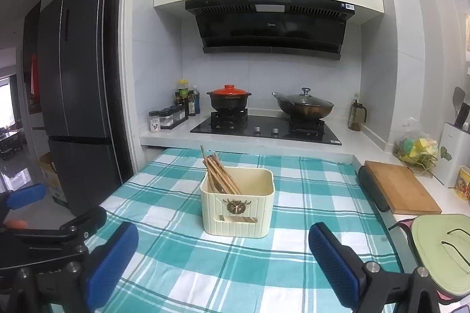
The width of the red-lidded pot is 20.0 centimeters.
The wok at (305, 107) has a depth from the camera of 90.1 centimeters.
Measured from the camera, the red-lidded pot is 104.5 centimeters away.
